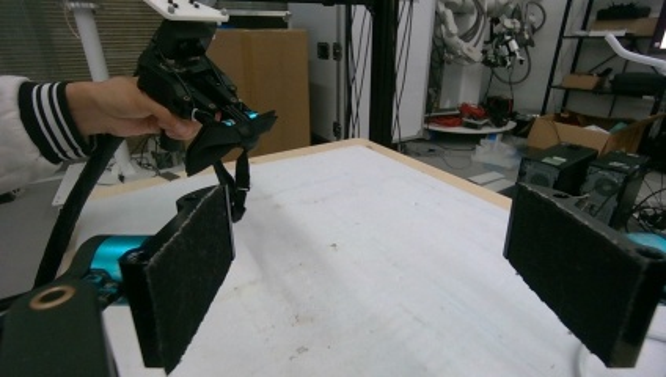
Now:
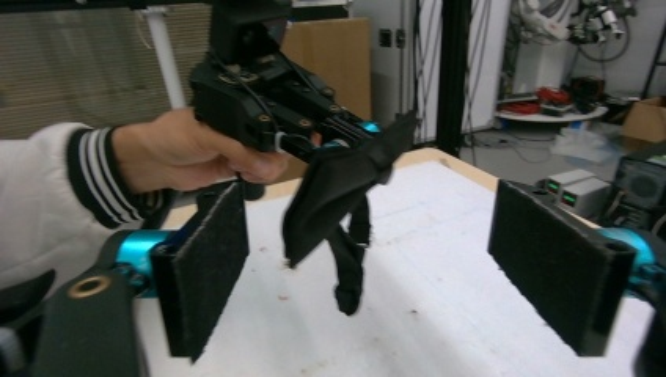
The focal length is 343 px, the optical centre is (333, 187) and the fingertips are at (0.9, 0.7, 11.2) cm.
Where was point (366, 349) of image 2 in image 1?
[292, 271]
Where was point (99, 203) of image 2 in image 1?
[48, 141]
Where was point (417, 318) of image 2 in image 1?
[336, 249]
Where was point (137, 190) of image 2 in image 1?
[83, 133]
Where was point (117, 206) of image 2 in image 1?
[64, 144]
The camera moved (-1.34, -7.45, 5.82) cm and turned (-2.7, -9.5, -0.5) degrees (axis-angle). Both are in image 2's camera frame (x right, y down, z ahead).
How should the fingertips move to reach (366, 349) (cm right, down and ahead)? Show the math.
In image 1: (292, 271)
Lens distortion: small
Without the rotation = (292, 271) rotated by (2.7, 9.5, 0.5) degrees = (349, 253)
Shift in y = 253 − 349 = -96 px
Pixels from centre = 253 − 187 = 66 px
Depth = (focal length × move down − pixels from centre × move ahead) / shift = (343 × (-7.45) − 66 × 5.82) / (-96) = (-2555.35 − 384.12) / (-96) = -2939.47 / (-96) = 30.6 cm
Right of the camera ≈ 3.0 cm
Down from the camera ≈ 14.6 cm
From the fingertips = (right, down, depth) − fingertips = (3.0, 14.6, 30.6) − (0.9, 0.7, 11.2) = (2.1, 13.9, 19.4) cm
Between the fingers? no
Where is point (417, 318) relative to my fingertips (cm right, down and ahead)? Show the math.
In image 1: (336, 249)
Lens distortion: small
Without the rotation = (336, 249) rotated by (2.7, 9.5, 0.5) degrees = (393, 233)
Shift in y = 233 − 318 = -85 px
Pixels from centre = 233 − 187 = 46 px
Depth = (focal length × move down − pixels from centre × move ahead) / shift = (343 × (-7.45) − 46 × 5.82) / (-85) = (-2555.35 − 267.72) / (-85) = -2823.07 / (-85) = 33.2 cm
Right of the camera = (x − centre x) × depth / focal length = (417 − 333) × 33.2 / 343 = 8.1 cm
Down from the camera = (y − centre y) × depth / focal length = (318 − 187) × 33.2 / 343 = 12.7 cm
From the fingertips = (right, down, depth) − fingertips = (8.1, 12.7, 33.2) − (0.9, 0.7, 11.2) = (7.2, 12.0, 22.0) cm
Between the fingers? no
